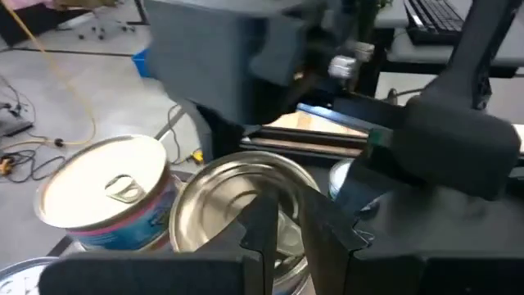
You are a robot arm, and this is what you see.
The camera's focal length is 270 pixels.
If the photo were mistakenly rotated 180 degrees and then flipped top-to-bottom, which side of centre would the tin at x=20, y=274 be on, right or left? right
If the image is split into two equal columns numbered 0 and 1 from the right, which holds the silver lid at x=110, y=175, column 1 or column 0? column 1
If the silver lid were reflected across the gripper in the camera view, which side of the gripper would it end up on, right or left? right
To get the tin at x=20, y=274 out of the picture by the shortest sideways route, do I slide it right or left? left
